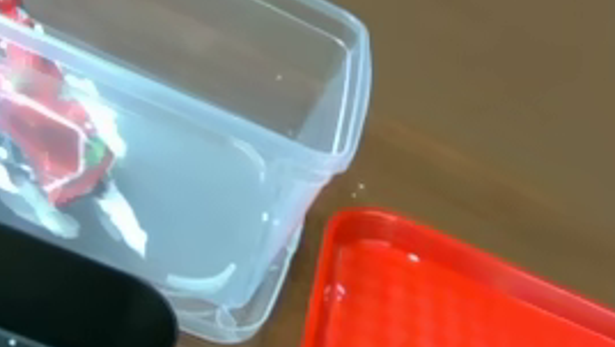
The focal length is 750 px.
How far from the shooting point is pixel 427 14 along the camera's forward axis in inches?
22.79

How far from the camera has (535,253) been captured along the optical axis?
1.754 feet

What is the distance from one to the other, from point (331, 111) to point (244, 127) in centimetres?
11.7

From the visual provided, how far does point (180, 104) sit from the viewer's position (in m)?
0.282

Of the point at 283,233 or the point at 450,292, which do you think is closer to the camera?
the point at 283,233

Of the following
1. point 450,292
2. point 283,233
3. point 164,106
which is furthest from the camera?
point 450,292

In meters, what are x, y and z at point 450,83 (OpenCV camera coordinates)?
(0.118, -0.073, 0.601)

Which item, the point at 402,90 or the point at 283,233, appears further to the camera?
the point at 402,90

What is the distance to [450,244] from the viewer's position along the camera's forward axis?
1.512 ft

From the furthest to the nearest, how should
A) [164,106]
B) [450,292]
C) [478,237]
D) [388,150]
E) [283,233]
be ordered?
1. [388,150]
2. [478,237]
3. [450,292]
4. [283,233]
5. [164,106]

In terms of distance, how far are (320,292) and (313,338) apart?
28 mm

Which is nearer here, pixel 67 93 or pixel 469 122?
pixel 67 93

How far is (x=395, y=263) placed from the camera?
0.446m

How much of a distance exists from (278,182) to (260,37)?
17.1 centimetres

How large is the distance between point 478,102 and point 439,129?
0.133 feet

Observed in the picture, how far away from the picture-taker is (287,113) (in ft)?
1.552

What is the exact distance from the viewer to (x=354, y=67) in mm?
399

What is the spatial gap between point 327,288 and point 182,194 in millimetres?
116

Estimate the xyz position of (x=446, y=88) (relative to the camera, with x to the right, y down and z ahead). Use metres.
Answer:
(0.114, -0.069, 0.604)

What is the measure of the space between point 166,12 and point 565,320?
12.34 inches

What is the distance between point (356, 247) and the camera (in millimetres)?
444

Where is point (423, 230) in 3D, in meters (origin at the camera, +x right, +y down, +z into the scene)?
(0.073, 0.036, 0.460)

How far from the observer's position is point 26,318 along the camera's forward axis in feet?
0.978
